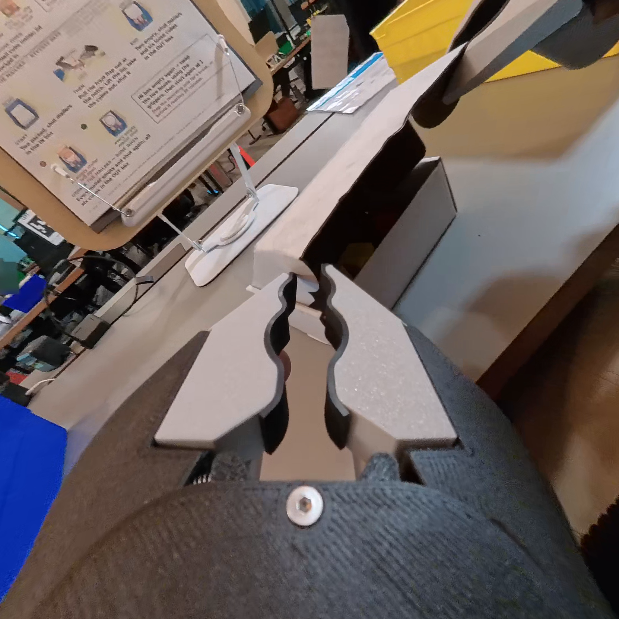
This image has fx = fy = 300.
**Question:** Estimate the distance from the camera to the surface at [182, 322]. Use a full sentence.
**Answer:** By my estimate, the surface at [182, 322] is 425 mm from the camera.

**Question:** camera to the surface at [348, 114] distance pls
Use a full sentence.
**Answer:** The image puts the surface at [348, 114] at a depth of 587 mm.

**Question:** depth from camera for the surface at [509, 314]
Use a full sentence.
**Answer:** Looking through the camera, the surface at [509, 314] is about 179 mm away.

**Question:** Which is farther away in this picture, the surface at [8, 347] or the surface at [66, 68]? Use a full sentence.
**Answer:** In terms of distance to the camera, between the surface at [8, 347] and the surface at [66, 68] the larger belongs to the surface at [8, 347].

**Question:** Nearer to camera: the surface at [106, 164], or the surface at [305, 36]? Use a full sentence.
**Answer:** In this photo, of the surface at [106, 164] and the surface at [305, 36], the one closer to the camera is the surface at [106, 164].

